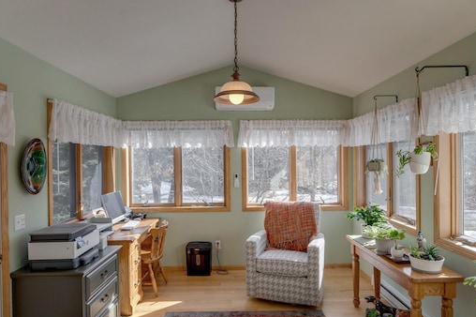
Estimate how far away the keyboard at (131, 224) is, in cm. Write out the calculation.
Edges: (121, 230), (139, 220)
Real size ≈ 24.2 cm
Size in pixels = √((139 − 121)² + (230 − 220)²) = 21 px
Focal length ≈ 350 px
Depth = focal length × real size ÷ size in pixels = 350 × 24.2 ÷ 21 = 403.3 cm
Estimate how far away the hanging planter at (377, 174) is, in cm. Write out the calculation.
Edges: (374, 158), (380, 193)
Real size ≈ 36.7 cm
Size in pixels = √((380 − 374)² + (193 − 158)²) = 36 px
Depth = focal length × real size ÷ size in pixels = 350 × 36.7 ÷ 36 = 356.8 cm
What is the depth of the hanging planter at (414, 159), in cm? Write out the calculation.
Edges: (395, 155), (437, 155)
Real size ≈ 30.8 cm
Size in pixels = 437 − 395 = 42 px
Depth = focal length × real size ÷ size in pixels = 350 × 30.8 ÷ 42 = 256.7 cm
